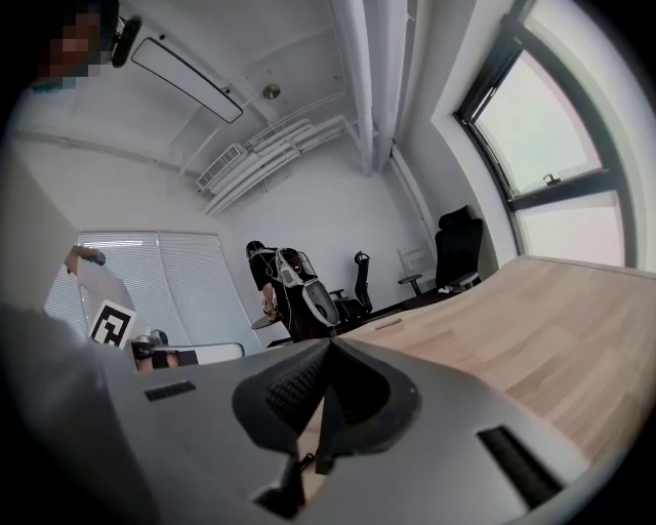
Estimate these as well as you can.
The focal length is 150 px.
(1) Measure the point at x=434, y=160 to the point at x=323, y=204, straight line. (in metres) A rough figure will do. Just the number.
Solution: 1.5
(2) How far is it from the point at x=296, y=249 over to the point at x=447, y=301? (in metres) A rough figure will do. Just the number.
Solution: 2.1
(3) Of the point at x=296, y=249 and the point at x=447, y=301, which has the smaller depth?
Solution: point at x=447, y=301
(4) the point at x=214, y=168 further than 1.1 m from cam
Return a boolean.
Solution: true
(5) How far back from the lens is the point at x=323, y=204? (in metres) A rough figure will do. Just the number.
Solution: 2.2
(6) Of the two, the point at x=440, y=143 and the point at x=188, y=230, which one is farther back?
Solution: point at x=188, y=230
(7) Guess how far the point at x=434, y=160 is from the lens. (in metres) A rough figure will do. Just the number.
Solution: 1.1
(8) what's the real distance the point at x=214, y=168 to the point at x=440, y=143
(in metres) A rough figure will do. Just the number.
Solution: 2.6
